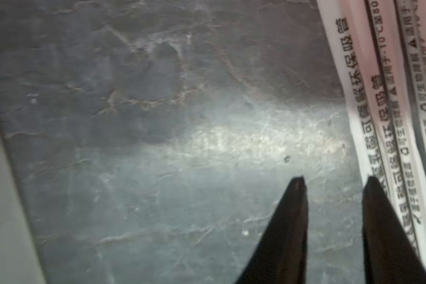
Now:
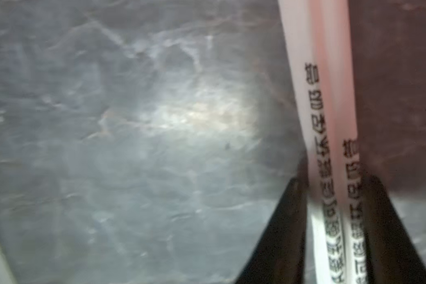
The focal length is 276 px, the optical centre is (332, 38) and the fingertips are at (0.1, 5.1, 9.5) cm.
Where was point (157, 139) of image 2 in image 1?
[150, 112]
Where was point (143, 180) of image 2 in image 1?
[139, 145]
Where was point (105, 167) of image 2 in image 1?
[110, 136]
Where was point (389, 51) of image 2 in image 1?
[315, 42]
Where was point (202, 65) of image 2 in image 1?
[183, 56]
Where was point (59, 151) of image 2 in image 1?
[76, 125]
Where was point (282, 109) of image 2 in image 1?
[241, 86]
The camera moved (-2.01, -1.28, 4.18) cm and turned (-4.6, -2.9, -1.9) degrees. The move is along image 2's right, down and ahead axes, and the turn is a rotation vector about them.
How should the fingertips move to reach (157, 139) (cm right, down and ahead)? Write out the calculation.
In image 1: (150, 112)
Lens distortion: small
Corrected for the turn = (150, 112) rotated by (4.6, 2.9, 1.9) degrees = (170, 81)
Disparity in y = 81 - 139 = -58 px
Pixels from centre = 81 - 38 = 43 px
Depth = (focal length * move down - pixels from centre * move ahead) / disparity = (276 * (-1.28) - 43 * 4.18) / (-58) = (-353.28 - 179.74) / (-58) = -533.02 / (-58) = 9.2 cm
Right of the camera ~ -5.8 cm
Down from the camera ~ 3.1 cm
From the fingertips = (right, down, depth) - fingertips = (-5.8, 3.1, 9.2) - (0.1, 5.1, 9.5) = (-5.9, -2.0, -0.3) cm
If I closed now, would that point be between the fingertips? no
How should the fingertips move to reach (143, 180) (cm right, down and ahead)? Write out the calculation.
In image 1: (139, 145)
Lens distortion: small
Corrected for the turn = (139, 145) rotated by (4.6, 2.9, 1.9) degrees = (161, 111)
Disparity in y = 111 - 180 = -69 px
Pixels from centre = 111 - 38 = 73 px
Depth = (focal length * move down - pixels from centre * move ahead) / disparity = (276 * (-1.28) - 73 * 4.18) / (-69) = (-353.28 - 305.14) / (-69) = -658.42 / (-69) = 9.5 cm
Right of the camera ~ -6.5 cm
Down from the camera ~ 4.6 cm
From the fingertips = (right, down, depth) - fingertips = (-6.5, 4.6, 9.5) - (0.1, 5.1, 9.5) = (-6.6, -0.5, 0.0) cm
If I closed now, would that point be between the fingertips? no
